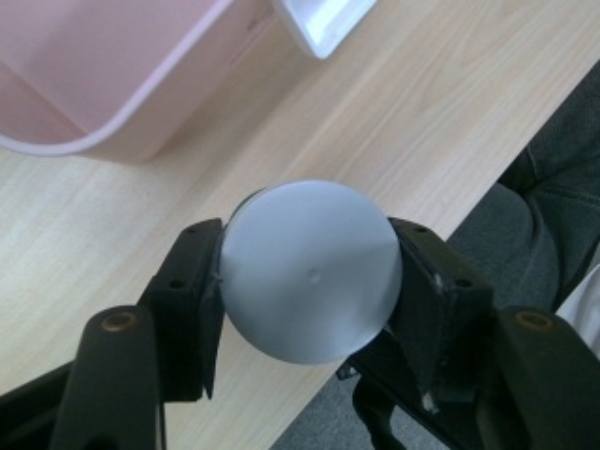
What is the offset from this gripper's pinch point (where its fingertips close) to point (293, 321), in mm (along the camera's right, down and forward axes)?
(-1, 14, -25)

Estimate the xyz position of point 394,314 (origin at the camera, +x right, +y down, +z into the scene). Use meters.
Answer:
(0.022, 0.021, 0.097)

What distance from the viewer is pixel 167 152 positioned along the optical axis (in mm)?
224

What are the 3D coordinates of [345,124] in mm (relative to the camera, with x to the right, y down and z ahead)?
(27, -60, 249)

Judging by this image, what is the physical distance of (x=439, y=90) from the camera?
0.262 meters

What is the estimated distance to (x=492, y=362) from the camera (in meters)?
0.074

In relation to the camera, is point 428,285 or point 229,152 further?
point 229,152

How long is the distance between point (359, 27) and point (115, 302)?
0.215 m

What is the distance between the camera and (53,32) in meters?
0.202

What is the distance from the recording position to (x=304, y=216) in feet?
0.293

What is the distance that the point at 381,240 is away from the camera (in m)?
0.092

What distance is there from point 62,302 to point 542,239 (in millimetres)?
385

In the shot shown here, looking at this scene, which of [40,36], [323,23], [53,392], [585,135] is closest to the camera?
[53,392]

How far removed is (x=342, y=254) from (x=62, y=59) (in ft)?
0.658

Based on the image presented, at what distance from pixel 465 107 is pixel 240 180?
151 mm

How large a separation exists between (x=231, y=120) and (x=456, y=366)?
0.617 ft

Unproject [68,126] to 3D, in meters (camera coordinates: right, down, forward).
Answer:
(-0.123, -0.052, 0.205)

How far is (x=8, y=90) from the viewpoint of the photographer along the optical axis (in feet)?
0.542

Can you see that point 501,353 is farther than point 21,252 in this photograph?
No

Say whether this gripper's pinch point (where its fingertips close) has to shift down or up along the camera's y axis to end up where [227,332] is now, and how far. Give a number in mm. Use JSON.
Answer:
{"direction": "down", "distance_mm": 58}

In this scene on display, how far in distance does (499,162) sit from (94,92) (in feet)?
0.827

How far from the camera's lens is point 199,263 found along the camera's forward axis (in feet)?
0.268

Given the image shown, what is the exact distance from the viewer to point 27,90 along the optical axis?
19.8cm

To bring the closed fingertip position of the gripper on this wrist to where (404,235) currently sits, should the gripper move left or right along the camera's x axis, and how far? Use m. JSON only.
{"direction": "right", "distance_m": 0.024}

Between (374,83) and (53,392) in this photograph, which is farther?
(374,83)

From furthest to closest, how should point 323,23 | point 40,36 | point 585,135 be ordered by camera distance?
1. point 585,135
2. point 40,36
3. point 323,23

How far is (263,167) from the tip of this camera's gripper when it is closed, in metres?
0.133
